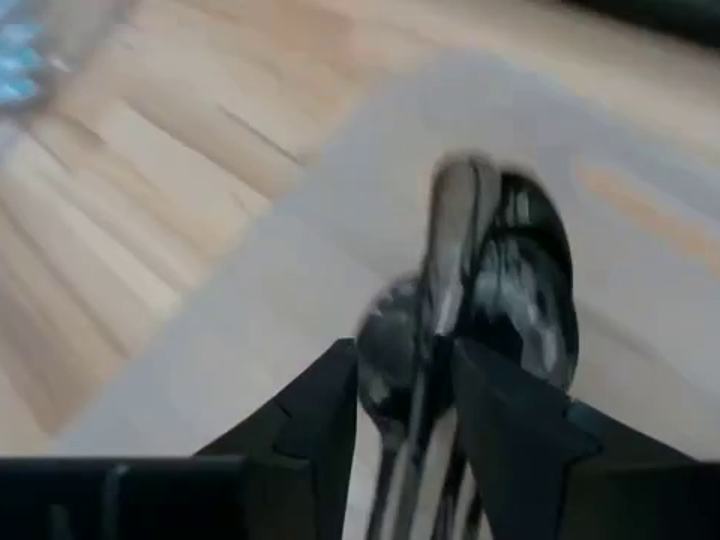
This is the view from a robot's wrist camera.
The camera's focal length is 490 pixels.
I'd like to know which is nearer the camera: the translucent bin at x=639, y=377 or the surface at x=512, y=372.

The surface at x=512, y=372

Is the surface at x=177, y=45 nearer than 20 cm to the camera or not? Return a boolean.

False

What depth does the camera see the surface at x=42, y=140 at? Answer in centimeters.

Roughly 28.0 cm

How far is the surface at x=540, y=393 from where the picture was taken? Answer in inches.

Roughly 3.0 in

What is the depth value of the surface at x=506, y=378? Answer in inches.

Roughly 3.3 in

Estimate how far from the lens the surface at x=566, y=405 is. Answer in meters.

Roughly 0.072 m

